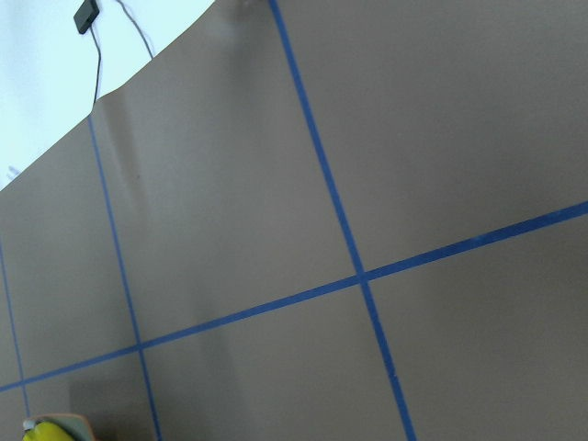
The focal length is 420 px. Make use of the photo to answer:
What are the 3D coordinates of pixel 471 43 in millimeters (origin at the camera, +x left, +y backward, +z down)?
(-167, -398, -165)

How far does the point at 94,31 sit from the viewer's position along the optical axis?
0.906 meters

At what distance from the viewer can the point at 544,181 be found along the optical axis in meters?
0.367

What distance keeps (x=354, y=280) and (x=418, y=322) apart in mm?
80

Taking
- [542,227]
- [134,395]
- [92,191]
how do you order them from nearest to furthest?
[542,227] → [134,395] → [92,191]

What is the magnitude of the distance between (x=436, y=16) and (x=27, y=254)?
859mm

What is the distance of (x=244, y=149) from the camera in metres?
0.547

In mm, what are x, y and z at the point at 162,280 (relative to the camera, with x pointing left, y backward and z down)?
(199, -638, 93)

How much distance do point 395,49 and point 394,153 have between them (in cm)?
10.8

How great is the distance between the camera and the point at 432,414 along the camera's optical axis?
0.422 metres

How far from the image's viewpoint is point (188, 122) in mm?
603

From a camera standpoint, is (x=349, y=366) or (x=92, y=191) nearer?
(x=349, y=366)

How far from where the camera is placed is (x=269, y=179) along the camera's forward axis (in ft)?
1.729

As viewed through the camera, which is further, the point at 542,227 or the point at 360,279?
the point at 360,279

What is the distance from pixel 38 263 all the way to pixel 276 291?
575 mm

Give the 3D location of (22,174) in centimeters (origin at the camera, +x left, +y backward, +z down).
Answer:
(55.7, -86.6, -9.2)

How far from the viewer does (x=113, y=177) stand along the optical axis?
0.699 meters

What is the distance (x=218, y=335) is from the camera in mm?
578

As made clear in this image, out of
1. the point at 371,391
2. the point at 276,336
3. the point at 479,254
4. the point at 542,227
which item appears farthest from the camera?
the point at 276,336

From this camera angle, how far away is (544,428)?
36.9 centimetres

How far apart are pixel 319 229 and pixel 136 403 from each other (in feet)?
1.441

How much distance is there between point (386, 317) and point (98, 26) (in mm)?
855

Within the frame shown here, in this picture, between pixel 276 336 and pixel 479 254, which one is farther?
pixel 276 336
